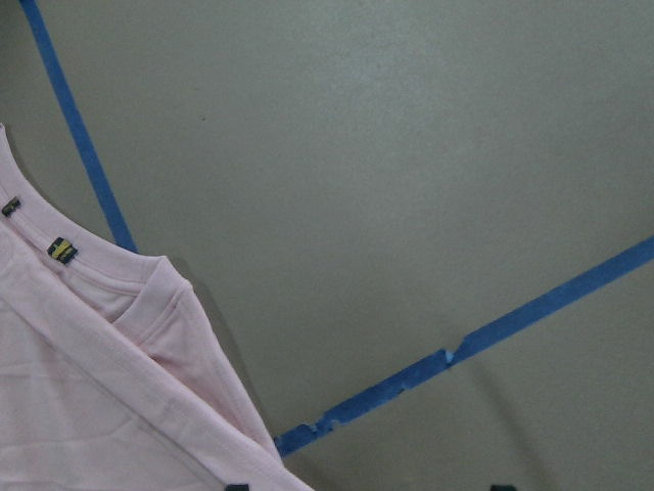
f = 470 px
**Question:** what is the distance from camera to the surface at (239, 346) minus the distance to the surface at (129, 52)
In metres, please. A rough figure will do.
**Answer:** -0.05

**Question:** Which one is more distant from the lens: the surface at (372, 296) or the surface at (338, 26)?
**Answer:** surface at (338, 26)

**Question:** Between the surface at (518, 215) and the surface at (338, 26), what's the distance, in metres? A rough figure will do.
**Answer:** 0.15

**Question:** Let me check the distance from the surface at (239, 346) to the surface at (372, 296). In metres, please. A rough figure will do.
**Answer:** 0.08

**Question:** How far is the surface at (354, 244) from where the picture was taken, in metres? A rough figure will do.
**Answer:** 0.25

